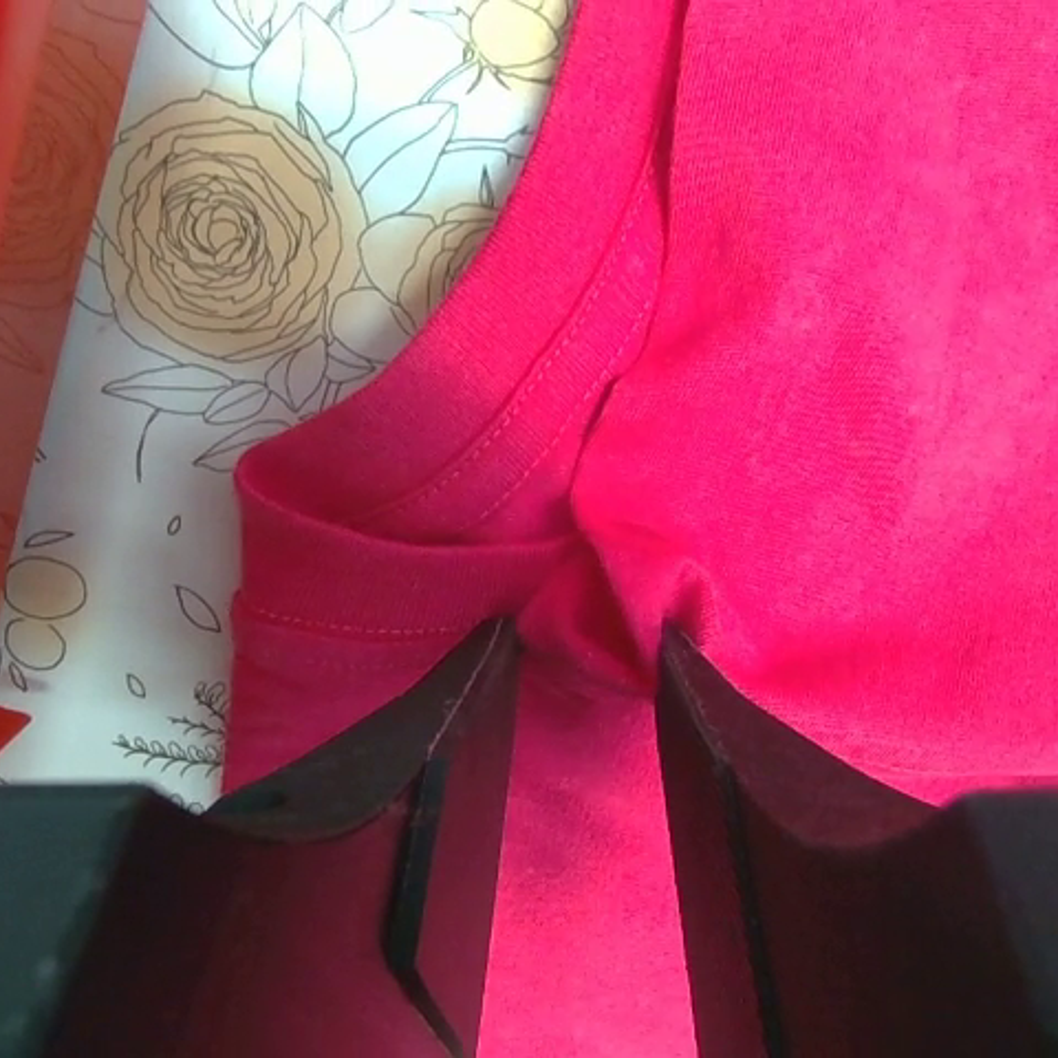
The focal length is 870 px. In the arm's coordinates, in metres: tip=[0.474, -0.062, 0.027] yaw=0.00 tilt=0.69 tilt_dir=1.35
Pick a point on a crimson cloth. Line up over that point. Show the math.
Crimson cloth: pixel (871, 347)
Going straight down, the gripper lands at: (578, 641)
Gap right in the picture ~ 0.047 m
Gap up in the picture ~ 0.050 m
Picture right, in the arm's axes = (cos(yaw), sin(yaw)) = (cos(0.00), sin(0.00)) = (1.000, 0.000)
Picture up, in the arm's axes = (-sin(yaw), cos(yaw)) = (0.000, 1.000)
Move = gap right * picture right + gap up * picture up = 0.047 * (1.000, 0.000) + 0.050 * (0.000, 1.000) = (0.047, 0.050) m
New position = tip + move = (0.474, -0.062) + (0.047, 0.050) = (0.521, -0.012) m
Length of the move = sqrt(0.047**2 + 0.050**2) = 0.069 m
Lined up to begin with (within 0.02 m)? 0.069 >= 0.02, so no
